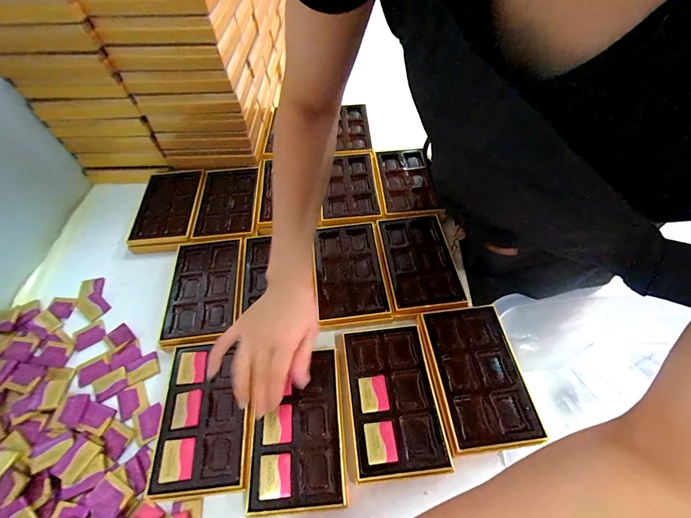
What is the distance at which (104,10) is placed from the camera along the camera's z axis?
1.509 feet

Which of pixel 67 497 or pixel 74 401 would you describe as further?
pixel 74 401

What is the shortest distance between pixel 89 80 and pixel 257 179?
0.342m

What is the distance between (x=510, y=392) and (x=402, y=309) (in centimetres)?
15.9

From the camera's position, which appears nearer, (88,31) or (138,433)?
(138,433)

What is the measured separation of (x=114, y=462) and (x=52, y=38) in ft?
2.276

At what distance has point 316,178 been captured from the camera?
0.393 m

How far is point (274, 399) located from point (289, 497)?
97 mm

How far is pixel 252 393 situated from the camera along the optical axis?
35.8 cm

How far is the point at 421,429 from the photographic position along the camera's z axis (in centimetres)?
37.4

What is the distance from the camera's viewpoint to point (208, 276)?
497 mm

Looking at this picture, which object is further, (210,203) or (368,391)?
(210,203)

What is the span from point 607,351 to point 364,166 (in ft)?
2.475

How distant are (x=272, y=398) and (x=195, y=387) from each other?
113mm

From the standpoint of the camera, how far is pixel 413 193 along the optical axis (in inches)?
23.02

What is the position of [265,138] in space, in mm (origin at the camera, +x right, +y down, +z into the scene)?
(-164, -246, 682)

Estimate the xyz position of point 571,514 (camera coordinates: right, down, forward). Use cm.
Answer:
(15.2, 17.2, 22.4)

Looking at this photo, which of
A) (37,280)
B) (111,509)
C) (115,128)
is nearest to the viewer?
(111,509)

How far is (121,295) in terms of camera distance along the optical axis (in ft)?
1.724

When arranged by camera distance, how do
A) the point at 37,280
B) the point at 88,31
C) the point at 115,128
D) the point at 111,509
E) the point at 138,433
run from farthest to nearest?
the point at 115,128 > the point at 37,280 > the point at 88,31 > the point at 138,433 > the point at 111,509

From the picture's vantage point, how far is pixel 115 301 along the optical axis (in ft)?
1.705

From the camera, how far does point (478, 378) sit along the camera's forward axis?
0.409 m

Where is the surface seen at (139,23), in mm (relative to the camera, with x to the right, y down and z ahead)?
(-312, -358, 507)
